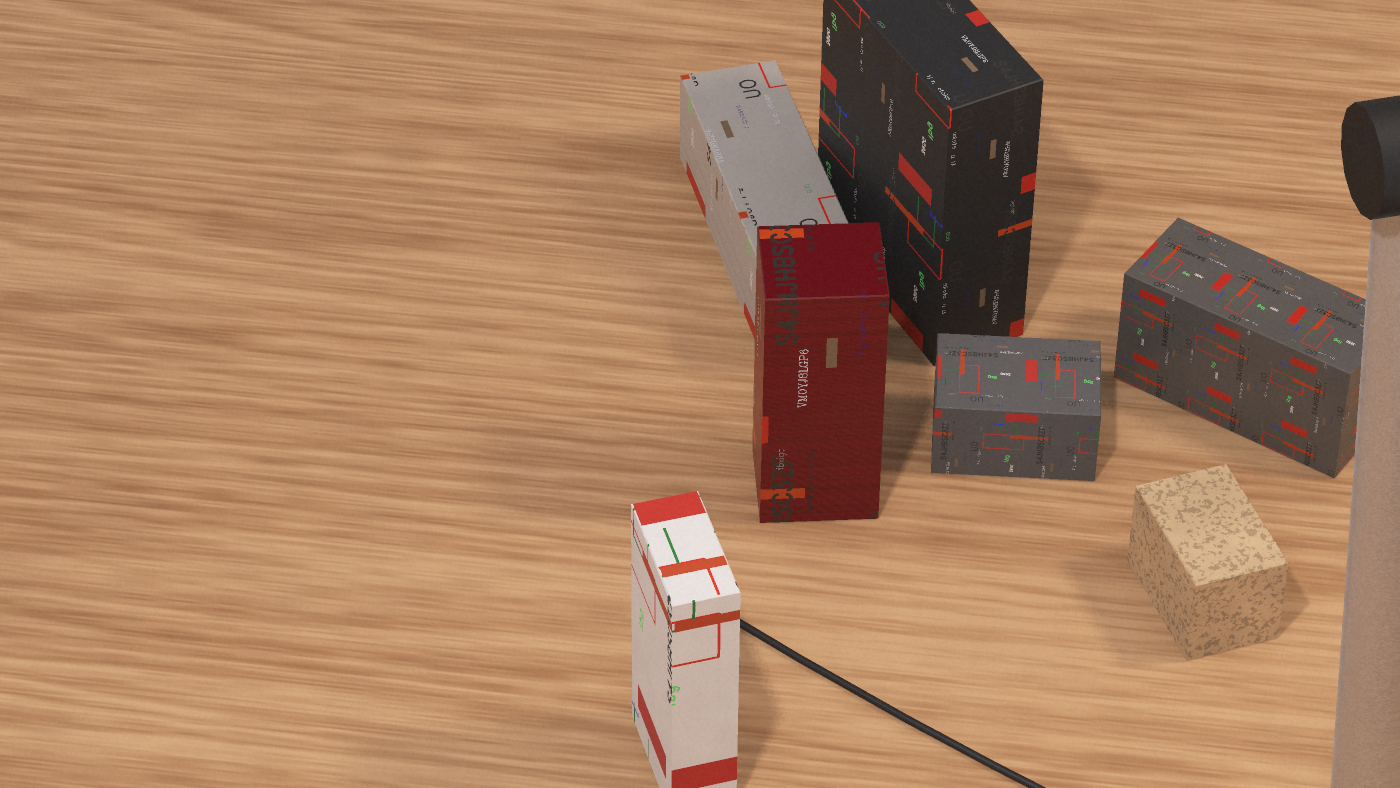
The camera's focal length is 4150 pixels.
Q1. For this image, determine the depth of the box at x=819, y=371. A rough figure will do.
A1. 243cm

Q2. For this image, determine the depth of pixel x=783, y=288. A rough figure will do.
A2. 240cm

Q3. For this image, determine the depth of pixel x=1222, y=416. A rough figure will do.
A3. 257cm

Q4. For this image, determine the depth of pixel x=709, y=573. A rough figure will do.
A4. 224cm

